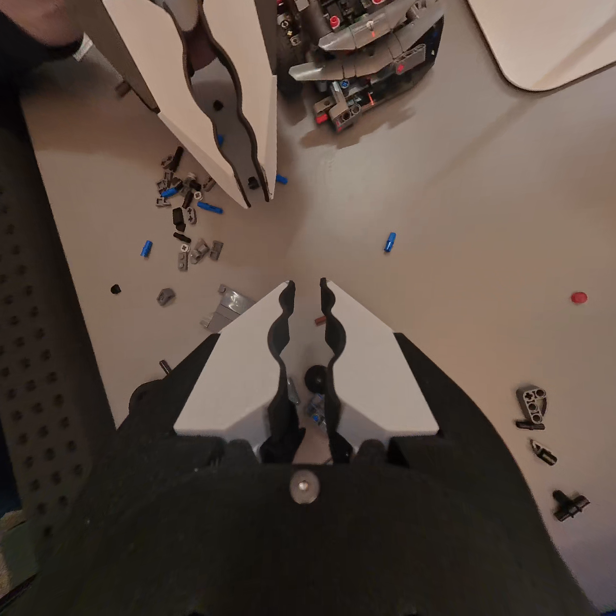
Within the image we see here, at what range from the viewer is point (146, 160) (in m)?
0.25

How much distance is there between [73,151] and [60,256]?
0.11m

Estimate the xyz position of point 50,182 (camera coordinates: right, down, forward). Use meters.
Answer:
(-0.269, -0.131, 0.270)

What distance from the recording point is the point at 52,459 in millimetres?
231

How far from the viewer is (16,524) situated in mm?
381

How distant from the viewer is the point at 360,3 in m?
0.19

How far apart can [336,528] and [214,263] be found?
0.745ft

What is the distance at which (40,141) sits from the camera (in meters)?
0.27

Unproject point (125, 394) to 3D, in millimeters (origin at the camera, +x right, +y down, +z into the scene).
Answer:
(-173, 82, 245)

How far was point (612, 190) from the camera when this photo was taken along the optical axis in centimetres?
18.7

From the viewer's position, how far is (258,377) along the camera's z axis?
0.252 feet

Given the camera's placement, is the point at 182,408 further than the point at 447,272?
No

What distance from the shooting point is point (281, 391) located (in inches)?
2.87

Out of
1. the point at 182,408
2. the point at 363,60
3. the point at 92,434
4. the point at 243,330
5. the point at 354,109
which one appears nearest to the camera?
the point at 182,408

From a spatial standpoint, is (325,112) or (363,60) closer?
(363,60)

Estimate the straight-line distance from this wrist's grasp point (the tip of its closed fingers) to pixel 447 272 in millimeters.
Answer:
122

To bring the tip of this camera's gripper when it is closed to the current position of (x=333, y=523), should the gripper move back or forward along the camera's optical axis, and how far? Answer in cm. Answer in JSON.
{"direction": "back", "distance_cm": 10.8}

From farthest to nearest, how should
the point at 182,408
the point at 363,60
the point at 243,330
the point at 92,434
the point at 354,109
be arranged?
the point at 92,434, the point at 354,109, the point at 363,60, the point at 243,330, the point at 182,408

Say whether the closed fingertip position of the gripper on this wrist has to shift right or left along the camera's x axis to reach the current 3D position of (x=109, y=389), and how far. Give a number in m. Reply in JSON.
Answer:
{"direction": "left", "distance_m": 0.191}

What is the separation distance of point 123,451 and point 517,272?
25.0 cm

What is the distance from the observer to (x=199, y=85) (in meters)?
0.25

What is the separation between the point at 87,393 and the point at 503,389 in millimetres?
354

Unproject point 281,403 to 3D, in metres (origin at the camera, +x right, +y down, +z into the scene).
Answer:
(-0.007, 0.026, 0.071)

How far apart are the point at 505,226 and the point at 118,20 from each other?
0.849 feet

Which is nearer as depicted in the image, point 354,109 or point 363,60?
point 363,60

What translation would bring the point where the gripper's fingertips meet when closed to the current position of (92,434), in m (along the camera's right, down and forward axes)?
(-0.193, 0.129, 0.079)
